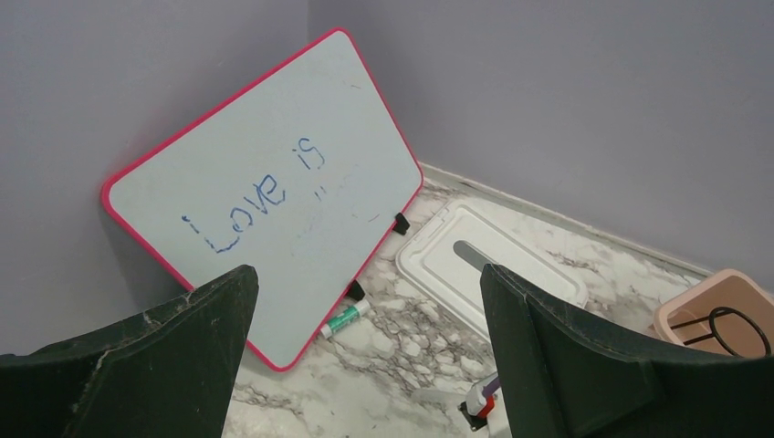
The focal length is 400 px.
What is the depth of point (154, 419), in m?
0.081
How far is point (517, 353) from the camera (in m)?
0.112
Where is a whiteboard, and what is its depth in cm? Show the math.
Pixel: (272, 191)
Endpoints: (217, 106), (342, 294)
Apparent size = √((342 - 217)² + (294 - 106)²) = 226 px
Actual size ≈ 29.5 cm
Distance = focal length × actual size / apparent size = 400 × 29.5 / 226 = 52.2 cm
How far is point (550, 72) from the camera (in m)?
0.605
